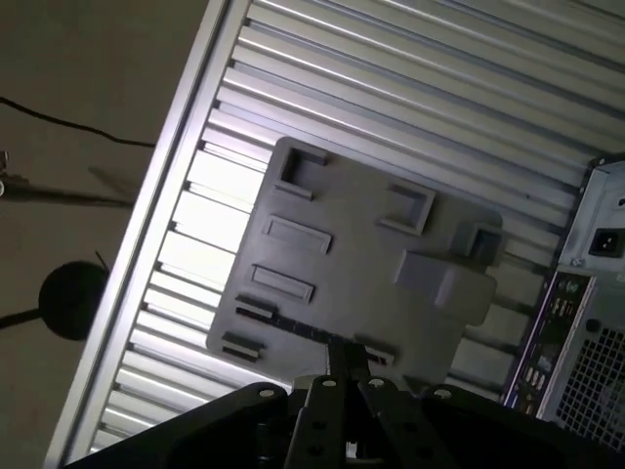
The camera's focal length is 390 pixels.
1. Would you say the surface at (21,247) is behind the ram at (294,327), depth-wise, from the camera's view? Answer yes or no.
Yes.
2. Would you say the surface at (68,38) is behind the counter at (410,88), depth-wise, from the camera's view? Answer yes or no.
Yes.
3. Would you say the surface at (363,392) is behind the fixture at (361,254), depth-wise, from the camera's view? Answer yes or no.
No.
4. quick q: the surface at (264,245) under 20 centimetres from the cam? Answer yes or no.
No.
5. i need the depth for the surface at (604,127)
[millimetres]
350 millimetres.
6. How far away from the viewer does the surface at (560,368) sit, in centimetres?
29.6 centimetres.
